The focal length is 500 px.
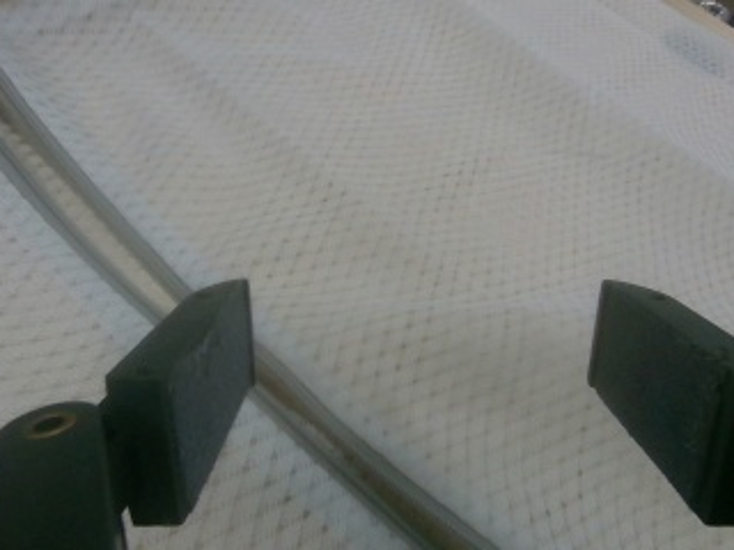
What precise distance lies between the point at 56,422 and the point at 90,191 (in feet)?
0.447

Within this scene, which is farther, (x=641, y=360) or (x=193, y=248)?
(x=193, y=248)

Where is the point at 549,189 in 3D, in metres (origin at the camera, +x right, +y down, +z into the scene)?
(0.085, -0.040, 0.229)

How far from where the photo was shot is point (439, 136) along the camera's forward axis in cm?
23.0

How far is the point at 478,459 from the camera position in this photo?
0.499ft

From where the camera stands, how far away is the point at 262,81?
224 millimetres

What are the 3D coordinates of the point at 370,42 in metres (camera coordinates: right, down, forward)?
(0.002, -0.118, 0.253)

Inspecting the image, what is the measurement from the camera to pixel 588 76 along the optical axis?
0.286m

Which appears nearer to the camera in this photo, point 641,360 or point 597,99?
point 641,360

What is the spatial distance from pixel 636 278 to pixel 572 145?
77 millimetres

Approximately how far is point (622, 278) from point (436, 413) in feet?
0.366

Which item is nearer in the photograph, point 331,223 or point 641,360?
point 641,360

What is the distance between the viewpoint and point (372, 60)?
24.6 cm

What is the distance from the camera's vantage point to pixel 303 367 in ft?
0.502

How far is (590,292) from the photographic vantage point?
202 millimetres

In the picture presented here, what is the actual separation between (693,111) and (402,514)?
29.2 centimetres

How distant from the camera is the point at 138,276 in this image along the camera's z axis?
16.6cm
